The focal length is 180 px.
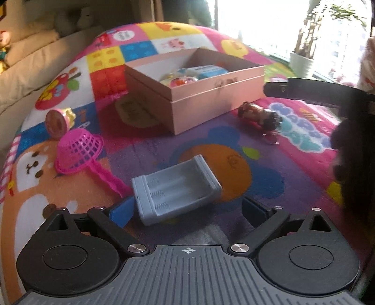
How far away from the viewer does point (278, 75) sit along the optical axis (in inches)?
18.55

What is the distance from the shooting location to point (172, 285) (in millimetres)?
42

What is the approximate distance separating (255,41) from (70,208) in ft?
9.620

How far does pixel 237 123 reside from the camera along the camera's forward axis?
0.830 feet

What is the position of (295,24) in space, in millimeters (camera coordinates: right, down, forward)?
(1245, -1509, 1290)

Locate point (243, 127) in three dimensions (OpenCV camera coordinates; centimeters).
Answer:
(8.0, -4.0, 24.5)

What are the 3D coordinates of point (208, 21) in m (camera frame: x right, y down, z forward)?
(0.178, -1.177, 1.207)

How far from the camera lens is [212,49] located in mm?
495

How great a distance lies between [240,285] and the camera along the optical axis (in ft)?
0.135

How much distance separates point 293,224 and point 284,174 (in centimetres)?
11.5

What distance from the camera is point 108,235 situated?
6.8 cm

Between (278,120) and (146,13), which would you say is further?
(146,13)

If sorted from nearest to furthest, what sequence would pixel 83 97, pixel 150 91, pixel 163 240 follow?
1. pixel 163 240
2. pixel 150 91
3. pixel 83 97

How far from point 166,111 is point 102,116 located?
13.9cm

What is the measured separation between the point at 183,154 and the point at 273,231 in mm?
152

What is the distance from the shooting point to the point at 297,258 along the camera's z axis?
4.8 centimetres

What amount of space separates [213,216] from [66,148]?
0.636 ft

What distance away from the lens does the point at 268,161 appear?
197mm

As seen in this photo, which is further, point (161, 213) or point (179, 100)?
point (179, 100)

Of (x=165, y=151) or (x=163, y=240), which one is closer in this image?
(x=163, y=240)

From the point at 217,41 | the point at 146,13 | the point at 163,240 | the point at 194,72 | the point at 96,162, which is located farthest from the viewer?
the point at 146,13

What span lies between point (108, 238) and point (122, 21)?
4.289ft

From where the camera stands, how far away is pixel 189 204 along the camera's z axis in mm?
144
